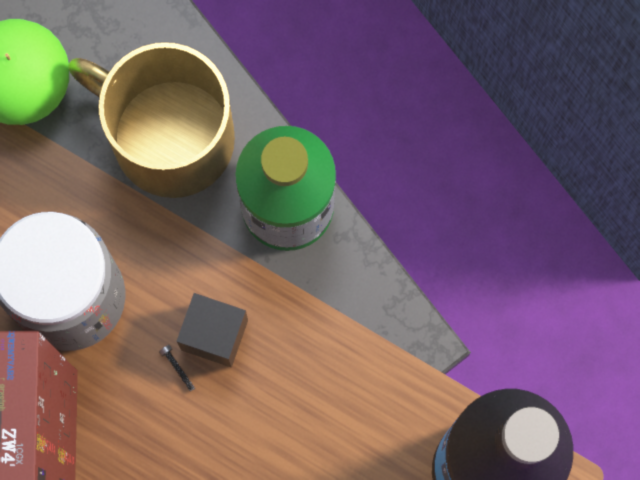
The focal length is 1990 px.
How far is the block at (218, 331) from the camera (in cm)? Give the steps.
Real span ≈ 4.0 cm
Opposite edges: (184, 320), (240, 339)
Apparent span = √((240 - 184)² + (339 - 320)²) = 59 px
Distance from the camera = focal length · real span / apparent span = 1990 · 4.0 / 59 = 134.9 cm
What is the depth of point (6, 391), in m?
1.20
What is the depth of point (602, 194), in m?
2.17
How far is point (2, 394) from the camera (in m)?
1.20
